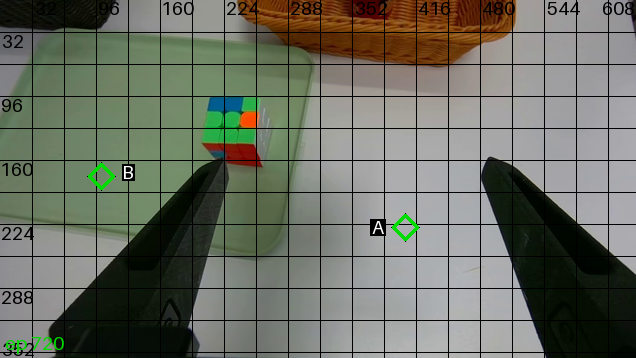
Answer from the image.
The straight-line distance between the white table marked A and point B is 0.353 metres.
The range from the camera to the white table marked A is 0.353 metres.
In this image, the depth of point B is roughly 0.395 metres.
